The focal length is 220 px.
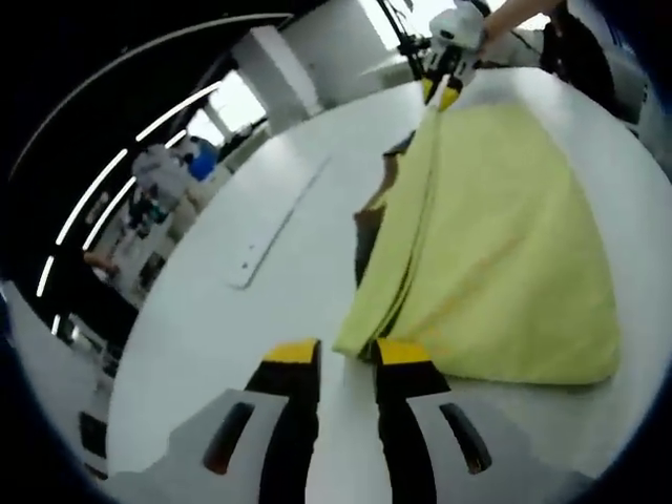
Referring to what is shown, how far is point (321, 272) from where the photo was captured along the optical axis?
0.201 meters

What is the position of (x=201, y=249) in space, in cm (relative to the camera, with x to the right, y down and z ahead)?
(-33.3, 0.6, 44.0)

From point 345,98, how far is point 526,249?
15.520 feet

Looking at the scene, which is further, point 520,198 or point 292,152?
point 292,152

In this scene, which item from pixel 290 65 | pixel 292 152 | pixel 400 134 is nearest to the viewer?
pixel 400 134

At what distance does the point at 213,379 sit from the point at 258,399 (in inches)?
7.12

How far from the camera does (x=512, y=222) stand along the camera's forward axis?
0.128 m

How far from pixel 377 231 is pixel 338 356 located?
4.20 inches

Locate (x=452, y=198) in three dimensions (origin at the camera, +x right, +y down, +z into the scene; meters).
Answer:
(0.091, -0.040, 0.171)

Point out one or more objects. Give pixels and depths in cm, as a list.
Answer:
- yellow garment (504,242): 12.3 cm
- white table (210,336): 22.0 cm

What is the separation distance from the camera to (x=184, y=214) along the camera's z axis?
1.619 m

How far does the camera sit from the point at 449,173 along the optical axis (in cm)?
19.3

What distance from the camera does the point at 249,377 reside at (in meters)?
0.158

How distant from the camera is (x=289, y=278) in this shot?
218 millimetres

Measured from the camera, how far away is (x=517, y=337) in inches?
3.30

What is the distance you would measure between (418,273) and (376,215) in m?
0.077

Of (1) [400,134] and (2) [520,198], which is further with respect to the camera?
(1) [400,134]

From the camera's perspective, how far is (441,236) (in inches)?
6.03
